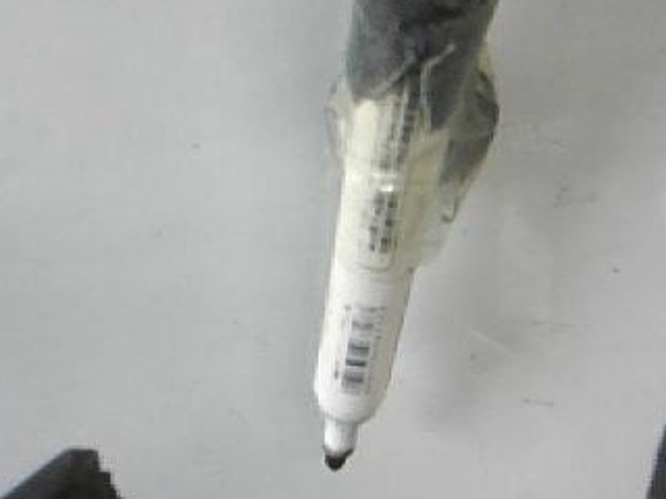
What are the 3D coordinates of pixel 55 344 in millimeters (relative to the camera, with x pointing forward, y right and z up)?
(219, -59, -20)

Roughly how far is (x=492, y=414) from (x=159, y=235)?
0.286 feet

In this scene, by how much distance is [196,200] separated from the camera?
197mm

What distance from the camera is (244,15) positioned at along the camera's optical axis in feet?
0.567

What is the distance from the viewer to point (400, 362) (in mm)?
223

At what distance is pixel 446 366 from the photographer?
0.733 ft

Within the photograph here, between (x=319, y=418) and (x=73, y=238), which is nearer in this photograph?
(x=73, y=238)

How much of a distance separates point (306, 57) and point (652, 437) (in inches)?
5.01

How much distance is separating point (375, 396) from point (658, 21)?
3.40 inches

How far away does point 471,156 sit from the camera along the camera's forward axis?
0.170 m

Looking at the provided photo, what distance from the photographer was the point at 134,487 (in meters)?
0.249

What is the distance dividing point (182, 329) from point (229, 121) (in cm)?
5.2

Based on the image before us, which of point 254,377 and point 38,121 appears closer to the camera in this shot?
point 38,121

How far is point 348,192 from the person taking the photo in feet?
0.546

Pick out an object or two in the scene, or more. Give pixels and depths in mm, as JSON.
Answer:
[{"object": "whiteboard", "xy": [36, 154], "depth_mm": 190}, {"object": "white marker", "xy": [377, 258], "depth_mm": 173}]

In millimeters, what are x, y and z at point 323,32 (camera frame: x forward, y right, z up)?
(174, -1, 37)

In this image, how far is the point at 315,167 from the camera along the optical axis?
0.628ft

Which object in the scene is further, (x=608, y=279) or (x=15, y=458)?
(x=15, y=458)
